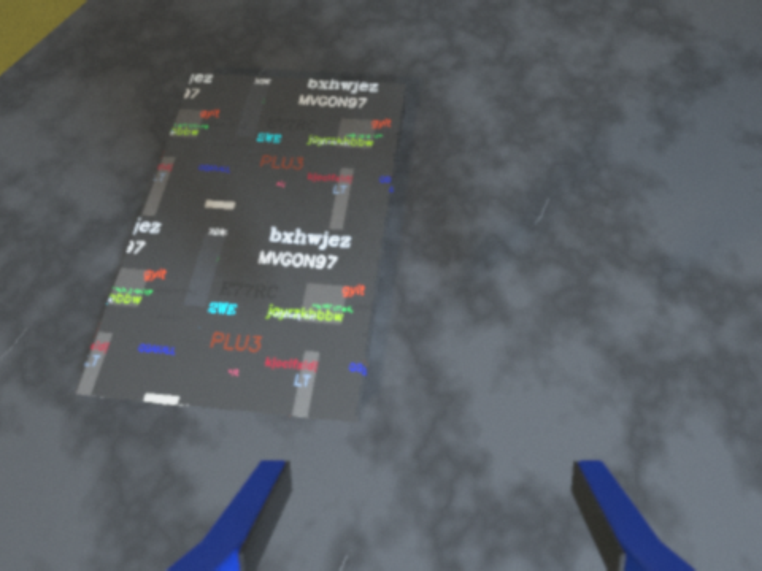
### Vertical misalignment, gripper frame, to point <734, 148>: how much and which way?
up by 3.7 inches

### For alignment with the book seen at <257, 251>, is a left correction of the hand required?
yes

### How much lateral travel brings the tool tip in line with point <734, 148>?
right by 6.1 inches

